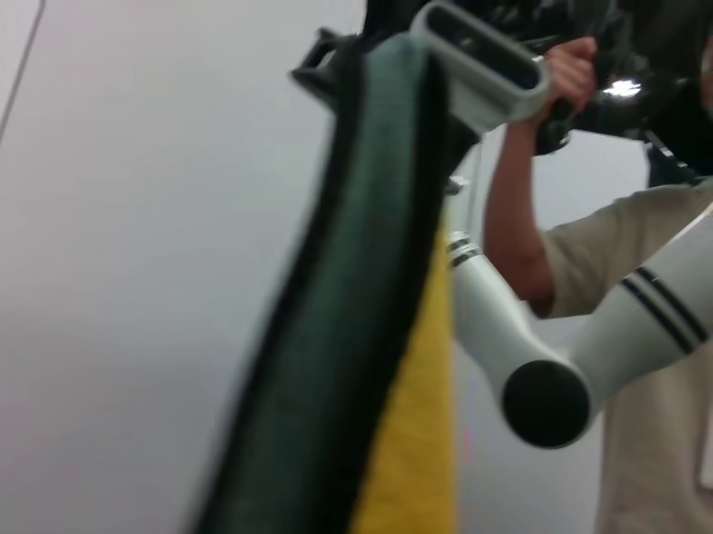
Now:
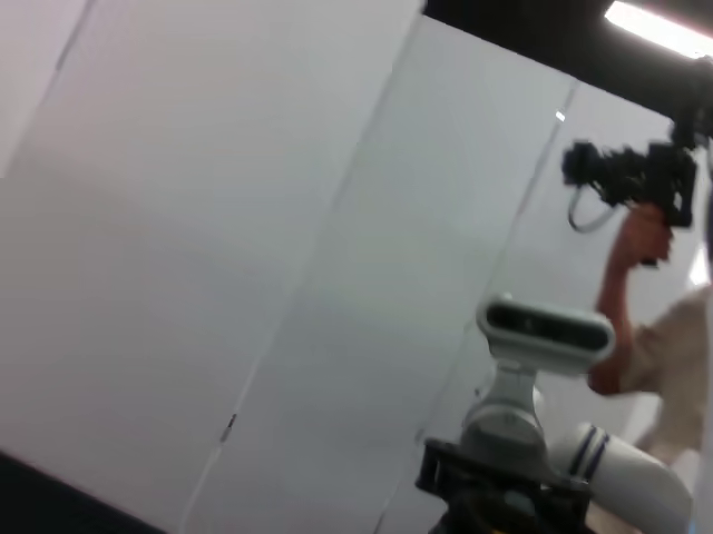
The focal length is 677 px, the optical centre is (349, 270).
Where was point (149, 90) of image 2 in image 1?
[91, 204]
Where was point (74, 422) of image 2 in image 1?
out of view
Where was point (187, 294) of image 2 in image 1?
[180, 419]
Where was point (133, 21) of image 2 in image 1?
[57, 135]
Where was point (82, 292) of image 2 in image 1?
[58, 447]
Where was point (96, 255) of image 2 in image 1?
[66, 400]
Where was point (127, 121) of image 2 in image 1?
[73, 243]
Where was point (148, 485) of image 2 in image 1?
out of view
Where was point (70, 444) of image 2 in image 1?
out of view
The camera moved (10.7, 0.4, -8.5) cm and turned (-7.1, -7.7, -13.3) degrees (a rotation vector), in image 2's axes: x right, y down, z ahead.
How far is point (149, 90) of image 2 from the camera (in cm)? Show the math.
Same point in image 1: (91, 204)
Lens distortion: small
Corrected for the turn = (91, 204) rotated by (7.1, 7.7, 13.3) degrees = (216, 76)
Disparity in x = 216 − 149 = 67 px
Pixels from centre = 216 − 349 = -133 px
Depth = (focal length × move right − pixels from centre × move ahead) / disparity = (677 × 10.7 − (-133) × (-8.5)) / 67 = (7243.9 − 1130.5) / 67 = 6113.4 / 67 = 91.2 cm
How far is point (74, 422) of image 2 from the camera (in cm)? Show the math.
Same point in image 1: out of view, so can't triangulate
Depth ≈ 89.8 cm
